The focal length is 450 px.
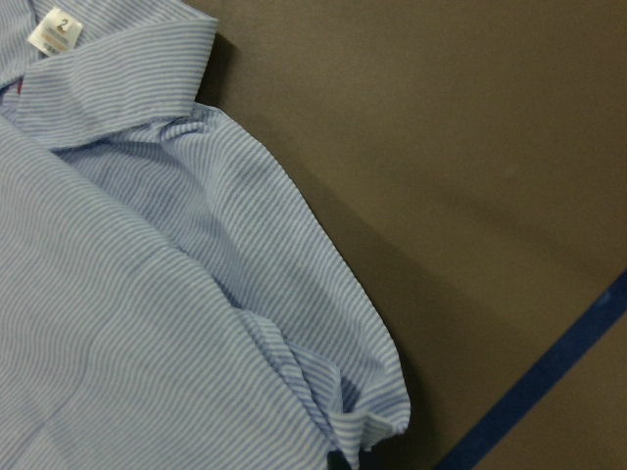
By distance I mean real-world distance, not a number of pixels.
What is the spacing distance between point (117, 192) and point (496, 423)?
0.20 meters

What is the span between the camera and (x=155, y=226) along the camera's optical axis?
21.9 cm

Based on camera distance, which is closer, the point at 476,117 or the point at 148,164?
the point at 476,117

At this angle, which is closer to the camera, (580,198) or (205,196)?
(580,198)

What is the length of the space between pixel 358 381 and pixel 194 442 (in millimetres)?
68

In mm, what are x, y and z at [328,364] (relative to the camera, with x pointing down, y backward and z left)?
(50, -171, -5)

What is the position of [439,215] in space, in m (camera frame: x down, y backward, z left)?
(-0.007, -0.184, -0.050)

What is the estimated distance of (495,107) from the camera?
7.17 inches

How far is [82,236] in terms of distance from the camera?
0.20 m

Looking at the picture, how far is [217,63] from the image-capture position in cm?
21.5

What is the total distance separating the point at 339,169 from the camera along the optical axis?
196mm

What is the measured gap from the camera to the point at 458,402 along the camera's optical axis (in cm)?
17.6

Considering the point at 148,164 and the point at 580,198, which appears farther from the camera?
the point at 148,164

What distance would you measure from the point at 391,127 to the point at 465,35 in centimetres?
4.8

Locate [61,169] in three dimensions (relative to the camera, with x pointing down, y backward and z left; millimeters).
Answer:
(-30, -212, 119)

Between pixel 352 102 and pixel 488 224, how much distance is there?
0.08 m

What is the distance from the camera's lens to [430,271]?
0.18m

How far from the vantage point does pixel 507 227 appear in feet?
0.58

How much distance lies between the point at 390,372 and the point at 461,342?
0.03 m

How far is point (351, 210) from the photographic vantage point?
0.19m
